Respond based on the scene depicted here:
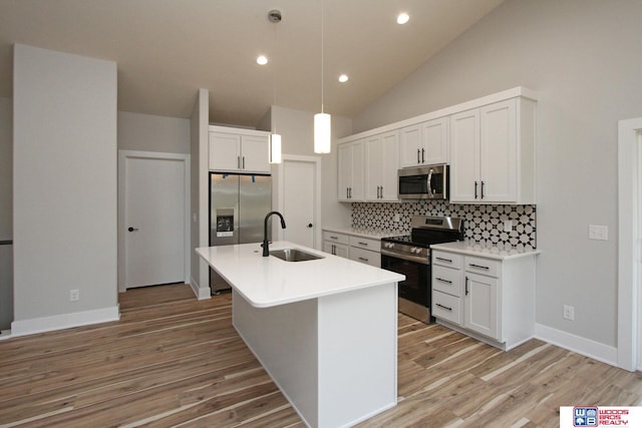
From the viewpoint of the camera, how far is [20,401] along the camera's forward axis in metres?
2.13

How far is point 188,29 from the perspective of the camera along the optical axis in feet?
10.5

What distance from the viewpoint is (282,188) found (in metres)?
4.92

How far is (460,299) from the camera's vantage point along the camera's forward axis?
3.10 metres

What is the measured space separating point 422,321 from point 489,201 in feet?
4.71

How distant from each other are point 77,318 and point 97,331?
343 mm

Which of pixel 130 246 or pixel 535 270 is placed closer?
pixel 535 270

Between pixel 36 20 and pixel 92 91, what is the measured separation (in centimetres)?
69

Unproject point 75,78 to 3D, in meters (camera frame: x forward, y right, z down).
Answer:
(3.30, -2.54, -1.40)

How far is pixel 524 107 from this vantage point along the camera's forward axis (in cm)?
290

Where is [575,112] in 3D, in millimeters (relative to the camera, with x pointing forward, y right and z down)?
(2779, 2212, -881)

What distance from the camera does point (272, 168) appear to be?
483cm

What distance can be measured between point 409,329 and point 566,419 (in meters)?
1.50

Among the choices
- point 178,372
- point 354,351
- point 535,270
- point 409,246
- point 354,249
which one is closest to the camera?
point 354,351

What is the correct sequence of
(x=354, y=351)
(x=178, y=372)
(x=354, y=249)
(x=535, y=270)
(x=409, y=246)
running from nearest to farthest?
(x=354, y=351) → (x=178, y=372) → (x=535, y=270) → (x=409, y=246) → (x=354, y=249)

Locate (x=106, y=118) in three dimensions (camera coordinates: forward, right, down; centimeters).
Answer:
(344, -230, -102)

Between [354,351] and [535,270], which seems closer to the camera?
[354,351]

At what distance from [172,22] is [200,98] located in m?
1.17

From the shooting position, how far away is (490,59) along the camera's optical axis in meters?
3.44

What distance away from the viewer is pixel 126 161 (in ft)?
15.2

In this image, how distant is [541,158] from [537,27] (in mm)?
1239

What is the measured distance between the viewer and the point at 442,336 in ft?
10.2

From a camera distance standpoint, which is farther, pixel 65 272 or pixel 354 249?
pixel 354 249
